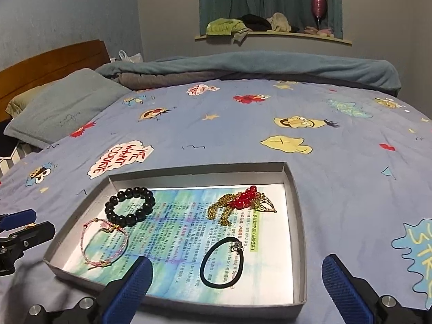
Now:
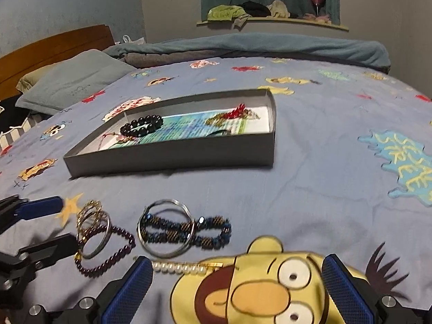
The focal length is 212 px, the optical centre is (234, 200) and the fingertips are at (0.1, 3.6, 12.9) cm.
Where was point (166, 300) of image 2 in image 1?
out of view
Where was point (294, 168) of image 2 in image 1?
[322, 316]
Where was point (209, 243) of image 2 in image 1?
out of view
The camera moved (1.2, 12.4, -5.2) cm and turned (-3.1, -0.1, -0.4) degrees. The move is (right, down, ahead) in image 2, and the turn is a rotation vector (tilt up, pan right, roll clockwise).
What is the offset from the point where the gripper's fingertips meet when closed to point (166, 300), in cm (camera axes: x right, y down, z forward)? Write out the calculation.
Match in image 1: out of view, so can't triangulate
Estimated depth ≈ 12.8 cm
Right of the camera ≈ -4.7 cm
Down from the camera ≈ 6.9 cm
Offset = (right, down, depth) − fingertips = (-4.7, 6.9, 12.8) − (0.1, 3.6, 12.9) = (-4.8, 3.3, -0.1) cm
Between the fingers? no
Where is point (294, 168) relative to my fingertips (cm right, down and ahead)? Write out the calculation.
Match in image 1: (322, 316)
Lens distortion: too large to triangulate
Estimated depth ≈ 20.4 cm
Right of the camera ≈ 5.9 cm
Down from the camera ≈ -3.2 cm
Offset = (right, down, depth) − fingertips = (5.9, -3.2, 20.4) − (0.1, 3.6, 12.9) = (5.8, -6.8, 7.5) cm
Between the fingers? no
